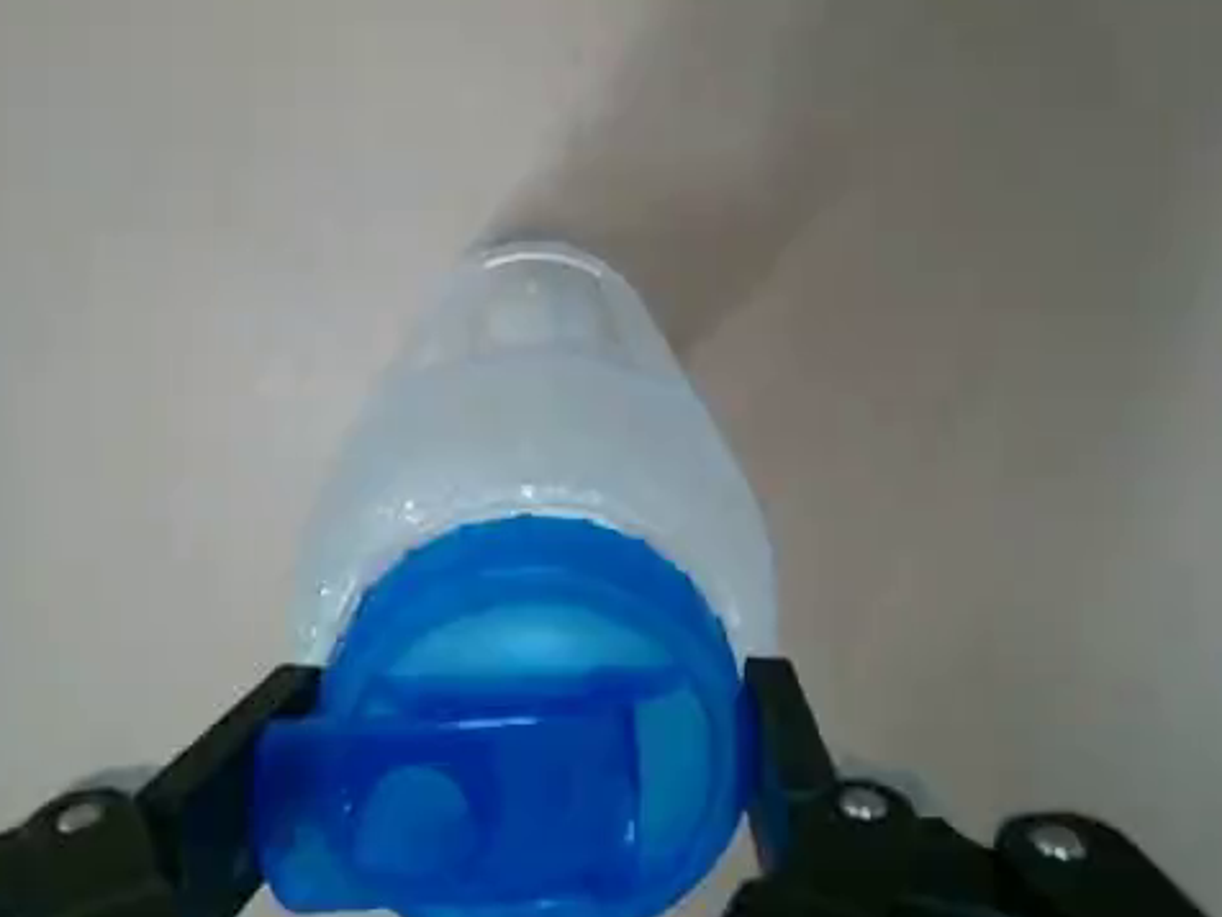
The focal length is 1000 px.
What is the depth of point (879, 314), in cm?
39.2
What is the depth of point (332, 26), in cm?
37.3
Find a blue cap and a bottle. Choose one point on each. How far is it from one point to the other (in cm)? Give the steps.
Blue cap: pixel (512, 771), depth ≈ 12.9 cm
Bottle: pixel (540, 574), depth ≈ 13.5 cm
Gap across the image ≈ 2.5 cm
Depth gap = 13.5 - 12.9 = 0.6 cm
Distance = √(gap across the image² + depth gap²) = √(2.5² + 0.6²) = 2.6 cm
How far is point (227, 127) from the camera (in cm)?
38.1
